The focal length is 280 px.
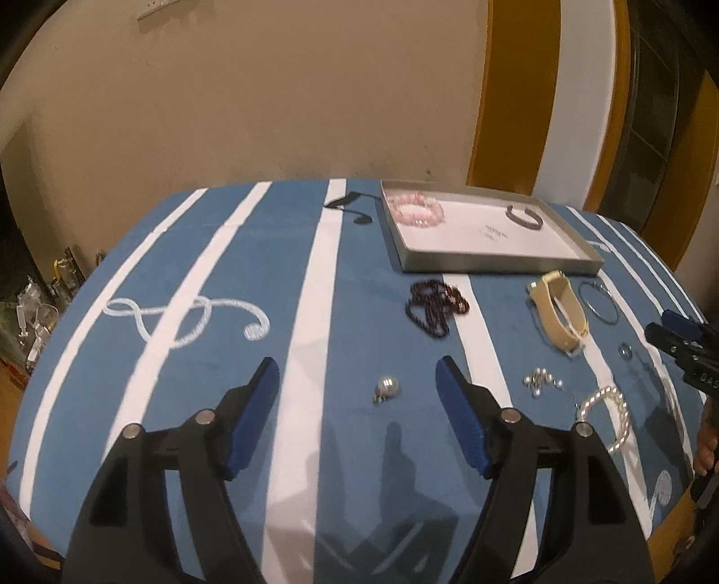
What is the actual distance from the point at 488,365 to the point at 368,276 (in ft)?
0.44

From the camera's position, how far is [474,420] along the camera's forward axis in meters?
0.07

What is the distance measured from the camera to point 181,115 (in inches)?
14.68

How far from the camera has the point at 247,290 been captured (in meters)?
0.24

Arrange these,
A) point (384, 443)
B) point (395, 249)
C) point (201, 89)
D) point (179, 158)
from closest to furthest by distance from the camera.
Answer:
point (384, 443)
point (395, 249)
point (201, 89)
point (179, 158)

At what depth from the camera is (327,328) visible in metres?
0.21

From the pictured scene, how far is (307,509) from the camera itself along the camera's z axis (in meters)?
0.12

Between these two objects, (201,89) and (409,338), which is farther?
(201,89)

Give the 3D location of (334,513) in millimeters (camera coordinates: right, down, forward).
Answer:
(-13, 119, 115)

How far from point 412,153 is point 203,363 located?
1.591 ft

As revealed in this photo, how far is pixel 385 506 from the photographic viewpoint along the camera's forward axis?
0.12m

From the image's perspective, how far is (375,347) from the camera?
20.1 cm

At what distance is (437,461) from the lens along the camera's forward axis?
5.44 inches

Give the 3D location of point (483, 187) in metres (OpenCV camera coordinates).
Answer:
(0.258, -0.218, 0.497)

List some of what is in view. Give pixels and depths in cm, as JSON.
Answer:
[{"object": "blue tablecloth", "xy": [215, 279], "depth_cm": 25.1}, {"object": "single pearl earring", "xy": [386, 388], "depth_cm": 16.7}]

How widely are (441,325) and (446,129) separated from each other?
1.349 feet

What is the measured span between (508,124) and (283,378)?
55.8 centimetres

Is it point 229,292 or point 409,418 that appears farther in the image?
point 229,292
